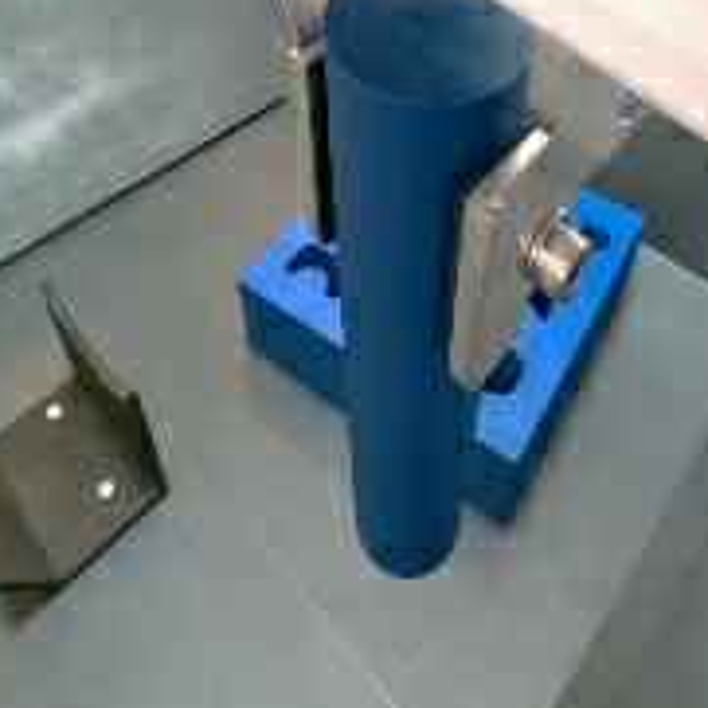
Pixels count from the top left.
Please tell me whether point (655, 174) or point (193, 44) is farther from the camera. point (193, 44)
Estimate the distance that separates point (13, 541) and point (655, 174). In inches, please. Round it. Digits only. 21
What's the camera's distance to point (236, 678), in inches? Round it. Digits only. 13
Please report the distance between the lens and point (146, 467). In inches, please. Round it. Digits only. 16
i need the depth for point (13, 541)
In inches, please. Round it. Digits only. 15
